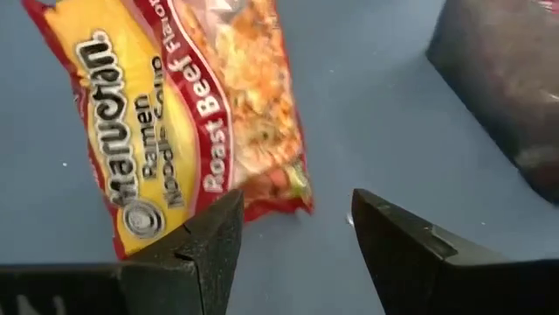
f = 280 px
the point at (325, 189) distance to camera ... 184 mm.
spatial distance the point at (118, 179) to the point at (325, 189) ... 119 mm.
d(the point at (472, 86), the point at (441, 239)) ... 196 mm.
